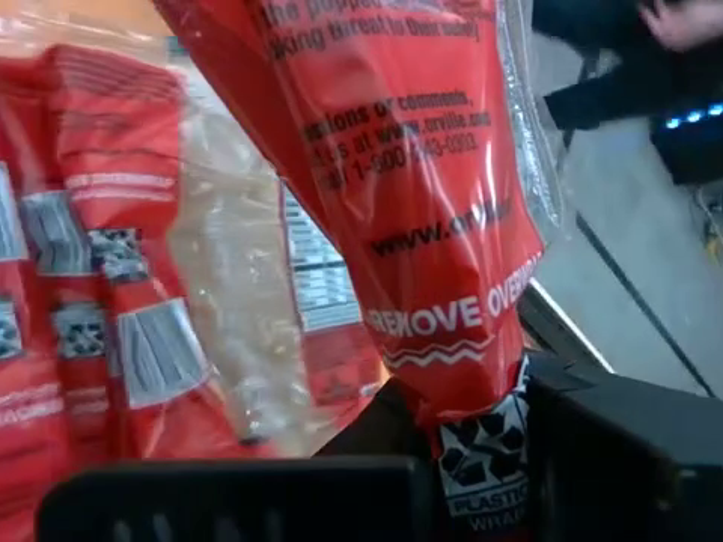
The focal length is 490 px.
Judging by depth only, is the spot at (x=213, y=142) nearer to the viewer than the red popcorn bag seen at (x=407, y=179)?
no
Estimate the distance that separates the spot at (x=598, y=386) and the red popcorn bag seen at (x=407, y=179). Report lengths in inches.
1.5
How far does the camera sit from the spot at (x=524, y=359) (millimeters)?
75
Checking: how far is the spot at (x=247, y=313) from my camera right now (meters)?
0.180
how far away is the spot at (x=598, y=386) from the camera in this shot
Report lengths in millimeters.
63
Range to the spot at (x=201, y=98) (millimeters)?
173
